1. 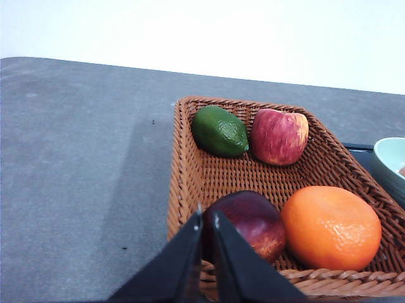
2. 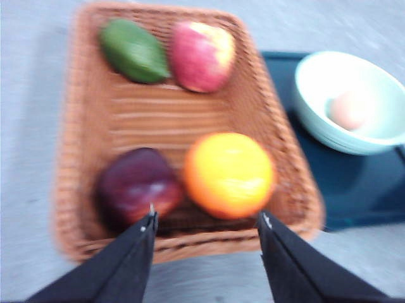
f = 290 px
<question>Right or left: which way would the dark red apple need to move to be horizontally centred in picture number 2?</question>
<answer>right</answer>
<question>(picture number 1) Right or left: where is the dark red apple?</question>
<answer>right</answer>
